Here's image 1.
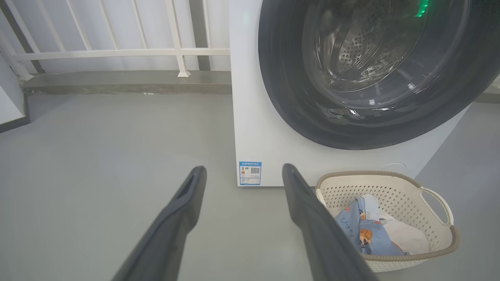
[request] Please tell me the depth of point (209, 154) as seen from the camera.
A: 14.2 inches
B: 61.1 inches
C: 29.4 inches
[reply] C
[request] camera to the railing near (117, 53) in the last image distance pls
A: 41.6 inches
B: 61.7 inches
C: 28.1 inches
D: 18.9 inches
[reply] A
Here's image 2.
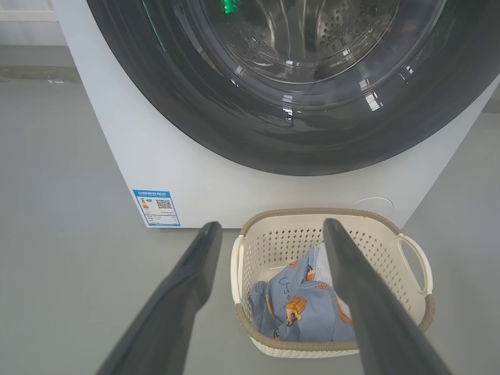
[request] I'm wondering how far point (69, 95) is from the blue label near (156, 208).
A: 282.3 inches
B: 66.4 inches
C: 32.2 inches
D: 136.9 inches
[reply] C
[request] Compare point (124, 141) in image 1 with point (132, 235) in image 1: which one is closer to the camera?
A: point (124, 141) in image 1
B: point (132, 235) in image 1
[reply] B
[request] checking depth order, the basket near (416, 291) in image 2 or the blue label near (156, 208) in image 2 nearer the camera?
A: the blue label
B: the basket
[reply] B
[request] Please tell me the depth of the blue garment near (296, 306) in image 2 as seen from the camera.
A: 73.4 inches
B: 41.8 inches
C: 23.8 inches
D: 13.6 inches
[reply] D
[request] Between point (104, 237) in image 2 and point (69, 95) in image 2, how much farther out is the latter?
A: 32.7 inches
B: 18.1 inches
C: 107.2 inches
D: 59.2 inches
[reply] B
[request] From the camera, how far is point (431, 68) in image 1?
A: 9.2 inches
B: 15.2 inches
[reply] B
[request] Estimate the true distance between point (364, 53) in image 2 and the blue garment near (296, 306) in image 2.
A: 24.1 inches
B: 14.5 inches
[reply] B
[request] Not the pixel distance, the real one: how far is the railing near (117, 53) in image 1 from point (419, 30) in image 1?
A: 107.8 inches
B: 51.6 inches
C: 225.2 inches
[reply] B
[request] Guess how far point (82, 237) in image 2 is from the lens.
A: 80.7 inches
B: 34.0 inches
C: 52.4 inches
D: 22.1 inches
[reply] D
